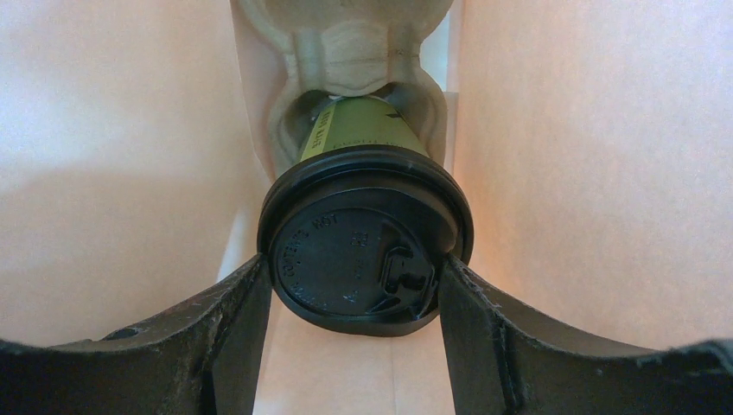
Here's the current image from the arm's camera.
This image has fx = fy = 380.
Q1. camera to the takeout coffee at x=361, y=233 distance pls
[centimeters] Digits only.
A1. 13.4

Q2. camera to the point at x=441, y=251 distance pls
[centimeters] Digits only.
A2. 13.6

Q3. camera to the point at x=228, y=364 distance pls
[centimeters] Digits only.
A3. 9.1

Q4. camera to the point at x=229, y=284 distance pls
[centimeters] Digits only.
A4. 10.7

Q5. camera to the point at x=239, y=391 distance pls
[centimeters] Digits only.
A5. 10.1

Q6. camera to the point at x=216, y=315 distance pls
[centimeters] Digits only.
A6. 8.7

